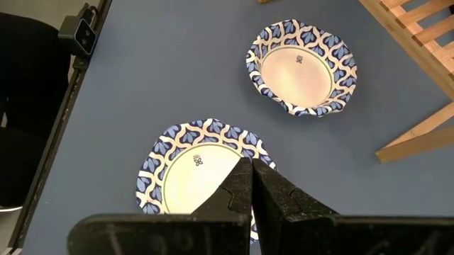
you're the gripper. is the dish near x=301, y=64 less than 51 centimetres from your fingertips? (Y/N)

Y

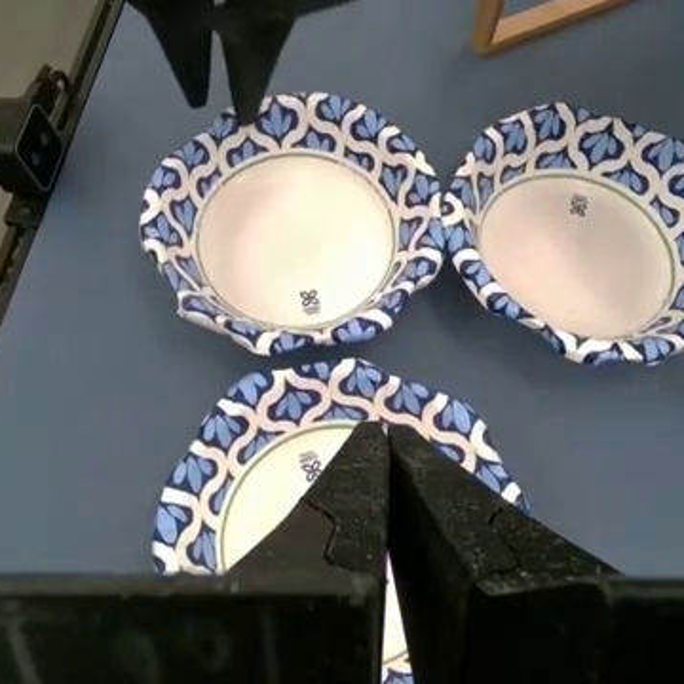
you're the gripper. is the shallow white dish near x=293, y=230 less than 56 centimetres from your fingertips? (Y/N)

Y

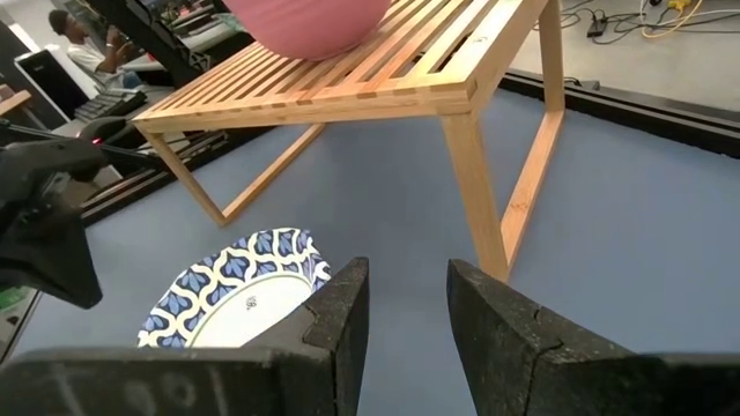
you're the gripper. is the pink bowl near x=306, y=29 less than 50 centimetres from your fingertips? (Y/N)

Y

